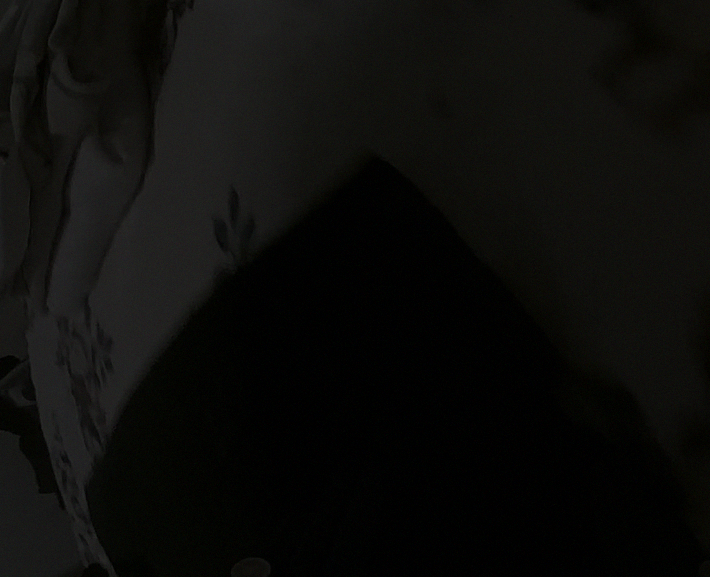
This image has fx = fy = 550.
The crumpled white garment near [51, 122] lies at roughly 316 mm from the camera.
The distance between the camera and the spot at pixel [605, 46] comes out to 145 mm.
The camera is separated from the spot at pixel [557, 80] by 158 mm.
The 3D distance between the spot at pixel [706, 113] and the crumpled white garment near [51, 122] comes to 360 mm.
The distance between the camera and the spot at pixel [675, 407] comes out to 137 mm.
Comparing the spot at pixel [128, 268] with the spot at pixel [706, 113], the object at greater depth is the spot at pixel [128, 268].
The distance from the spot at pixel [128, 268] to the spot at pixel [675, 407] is 381 mm.
